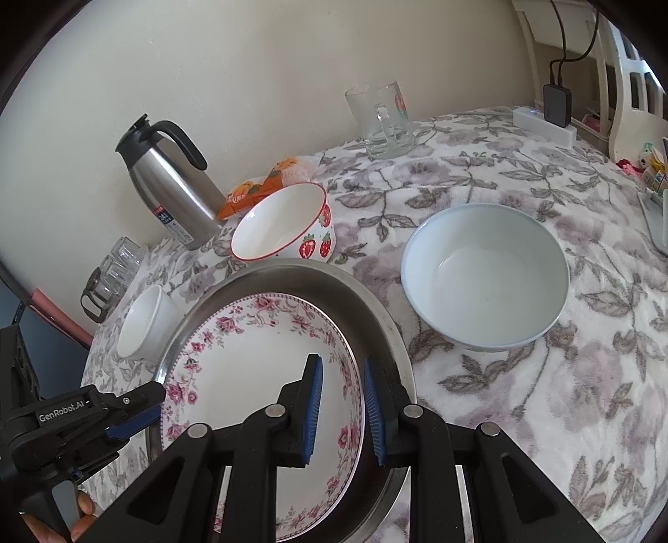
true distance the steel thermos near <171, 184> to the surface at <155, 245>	14.8 inches
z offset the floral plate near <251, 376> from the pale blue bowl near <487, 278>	1.1 inches
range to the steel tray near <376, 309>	5.7 inches
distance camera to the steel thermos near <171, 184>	13.5 inches
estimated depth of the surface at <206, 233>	16.6 inches
